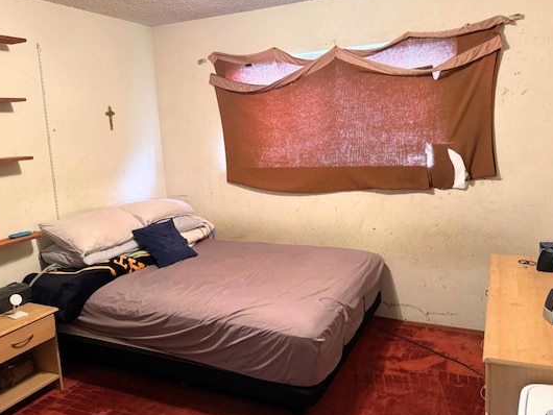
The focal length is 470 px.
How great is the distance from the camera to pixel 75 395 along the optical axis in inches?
108

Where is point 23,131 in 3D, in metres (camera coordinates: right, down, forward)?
(-1.69, -0.50, 3.08)

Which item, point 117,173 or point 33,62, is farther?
point 117,173

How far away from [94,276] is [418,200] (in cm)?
230

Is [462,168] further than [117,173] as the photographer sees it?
No

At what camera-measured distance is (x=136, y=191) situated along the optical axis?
4076 millimetres

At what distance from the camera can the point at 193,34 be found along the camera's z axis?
404 cm

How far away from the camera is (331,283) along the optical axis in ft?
9.32

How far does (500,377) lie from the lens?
1.66 metres

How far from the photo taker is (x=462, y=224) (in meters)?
3.35

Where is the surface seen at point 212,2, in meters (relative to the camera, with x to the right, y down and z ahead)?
(-0.48, -1.54, 3.48)

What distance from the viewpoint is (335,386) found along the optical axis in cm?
275

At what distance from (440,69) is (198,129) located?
208 centimetres

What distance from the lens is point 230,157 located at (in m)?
4.04

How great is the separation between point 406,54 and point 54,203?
273 cm

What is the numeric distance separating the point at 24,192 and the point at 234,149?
5.43ft

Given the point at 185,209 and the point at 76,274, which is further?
the point at 185,209

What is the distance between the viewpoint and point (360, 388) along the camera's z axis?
2.72 m

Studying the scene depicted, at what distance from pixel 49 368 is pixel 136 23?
9.33 feet

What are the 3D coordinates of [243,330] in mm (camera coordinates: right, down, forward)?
(-168, 625, 2386)

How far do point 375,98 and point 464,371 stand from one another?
6.33ft
